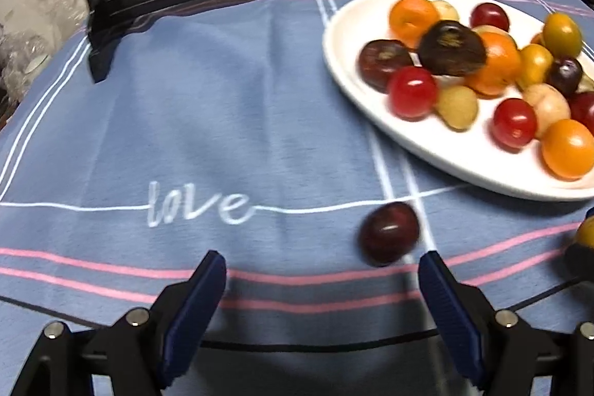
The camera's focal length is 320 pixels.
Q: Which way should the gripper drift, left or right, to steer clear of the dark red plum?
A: left
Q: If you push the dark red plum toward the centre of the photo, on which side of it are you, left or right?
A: right
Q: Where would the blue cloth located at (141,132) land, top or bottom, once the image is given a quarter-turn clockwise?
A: top
